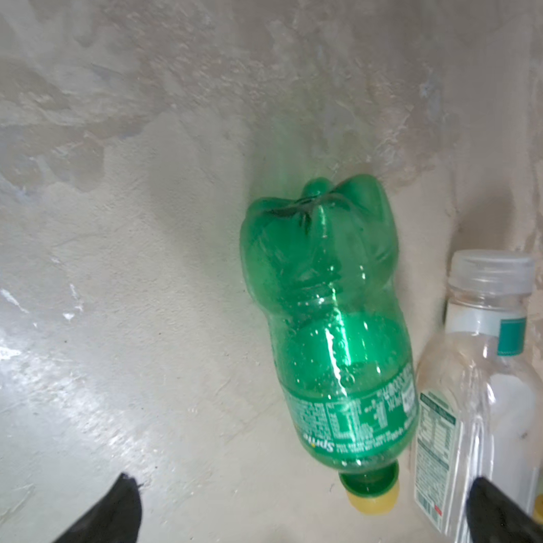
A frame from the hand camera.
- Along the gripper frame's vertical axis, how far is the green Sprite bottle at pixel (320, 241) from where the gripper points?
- Shift 2.0 in up.
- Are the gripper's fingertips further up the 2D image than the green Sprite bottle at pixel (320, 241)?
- No.
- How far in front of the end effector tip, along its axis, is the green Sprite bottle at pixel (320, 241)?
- 2.1 in in the pointing direction.
